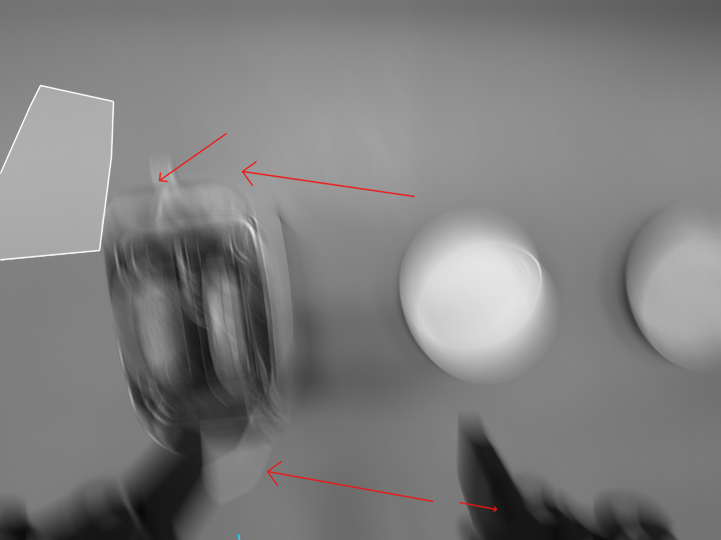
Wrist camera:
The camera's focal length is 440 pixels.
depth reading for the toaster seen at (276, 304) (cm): 45.2
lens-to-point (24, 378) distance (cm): 61.0
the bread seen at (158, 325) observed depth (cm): 40.6
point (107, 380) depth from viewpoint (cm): 61.6
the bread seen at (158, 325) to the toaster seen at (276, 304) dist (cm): 11.3
